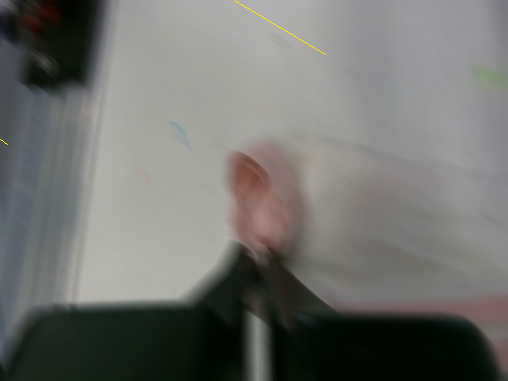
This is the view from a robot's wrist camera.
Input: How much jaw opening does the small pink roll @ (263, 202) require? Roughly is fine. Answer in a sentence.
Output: The real-world width of the small pink roll @ (263, 202) is close to 1 inch.
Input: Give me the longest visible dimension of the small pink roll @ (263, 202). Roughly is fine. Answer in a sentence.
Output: Based on the photo, the length of the small pink roll @ (263, 202) is estimated at 2 inches.
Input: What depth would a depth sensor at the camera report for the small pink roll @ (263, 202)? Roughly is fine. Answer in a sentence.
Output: Relative to the camera, the small pink roll @ (263, 202) sits at a depth of 5 inches.
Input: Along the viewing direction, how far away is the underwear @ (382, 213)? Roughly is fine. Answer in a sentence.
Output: The underwear @ (382, 213) lies at roughly 5 inches from the camera.
